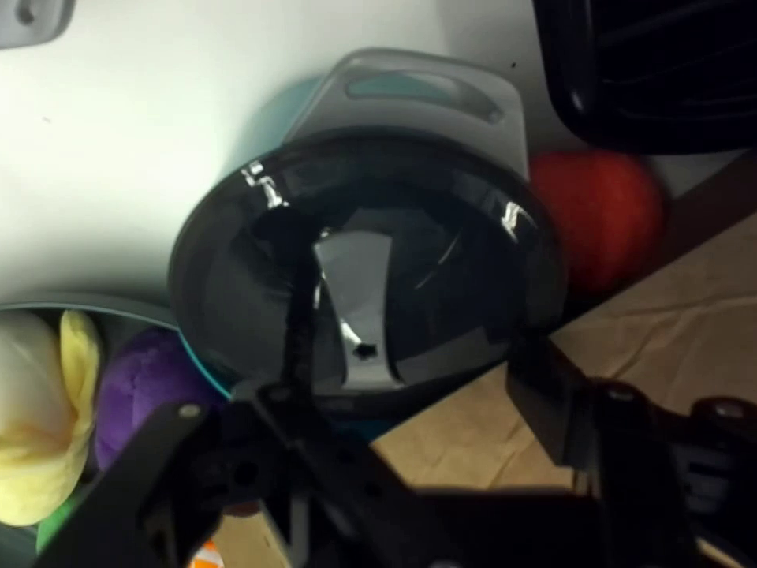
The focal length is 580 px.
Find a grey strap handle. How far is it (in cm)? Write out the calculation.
Position in the image: (479, 121)
Opposite edges: (318, 91), (524, 124)
Span in pixels = √((524 − 318)² + (124 − 91)²) = 209 px
Actual span ≈ 4.8 cm
Depth = focal length × actual span ÷ span in pixels = 580 × 4.8 ÷ 209 = 13.3 cm
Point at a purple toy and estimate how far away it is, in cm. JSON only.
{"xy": [153, 377], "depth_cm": 22.1}
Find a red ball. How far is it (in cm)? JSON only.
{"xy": [594, 186], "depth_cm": 18.7}
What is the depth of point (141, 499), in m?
0.092
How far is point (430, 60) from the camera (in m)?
0.131
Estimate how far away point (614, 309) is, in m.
0.155
